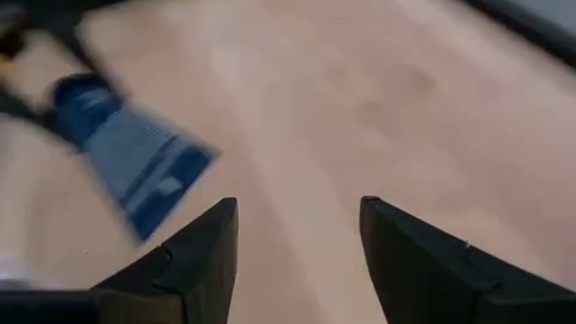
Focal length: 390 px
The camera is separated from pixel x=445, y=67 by 15 in.
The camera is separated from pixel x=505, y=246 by 10 in.
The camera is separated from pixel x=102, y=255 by 11 in.
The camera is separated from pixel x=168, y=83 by 16 in.
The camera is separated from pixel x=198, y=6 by 21 in.
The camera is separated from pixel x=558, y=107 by 13 in.
